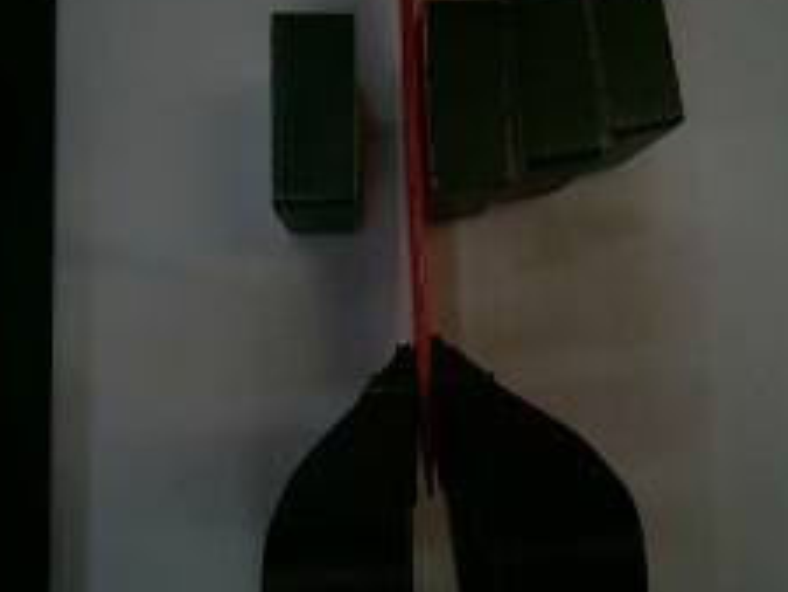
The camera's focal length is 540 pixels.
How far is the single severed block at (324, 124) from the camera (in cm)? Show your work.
Physical size ≈ 1.8 cm
Edges: (274, 124), (355, 124)
Apparent size = 355 − 274 = 81 px
Distance from the camera = focal length × physical size / apparent size = 540 × 1.8 / 81 = 12.0 cm
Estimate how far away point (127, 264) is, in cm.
14.9
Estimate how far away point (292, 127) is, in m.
0.121
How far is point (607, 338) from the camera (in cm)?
15.9
